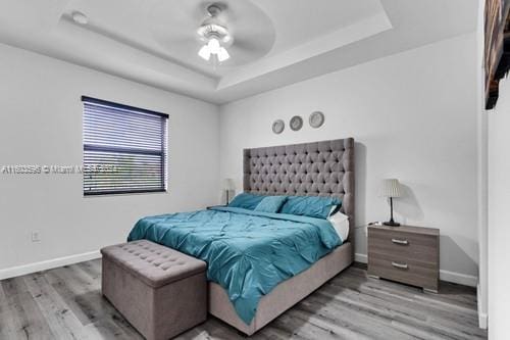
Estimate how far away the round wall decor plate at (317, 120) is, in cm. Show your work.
Edge pixels: (317, 111), (317, 128)
Actual span ≈ 25.3 cm
Span in the image = 128 - 111 = 17 px
Focal length ≈ 270 px
Distance = focal length × actual span / span in the image = 270 × 25.3 / 17 = 401.8 cm
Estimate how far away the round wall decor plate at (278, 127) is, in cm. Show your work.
Edge pixels: (278, 119), (278, 134)
Actual span ≈ 24.6 cm
Span in the image = 134 - 119 = 15 px
Distance = focal length × actual span / span in the image = 270 × 24.6 / 15 = 442.8 cm
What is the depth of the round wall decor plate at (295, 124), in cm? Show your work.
Edge pixels: (296, 115), (296, 131)
Actual span ≈ 24.1 cm
Span in the image = 131 - 115 = 16 px
Distance = focal length × actual span / span in the image = 270 × 24.1 / 16 = 406.7 cm
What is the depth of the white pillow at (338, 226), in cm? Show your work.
Edge pixels: (331, 215), (346, 239)
Actual span ≈ 34.6 cm
Span in the image = √((346 - 331)² + (239 - 215)²) = 28 px
Distance = focal length × actual span / span in the image = 270 × 34.6 / 28 = 333.6 cm
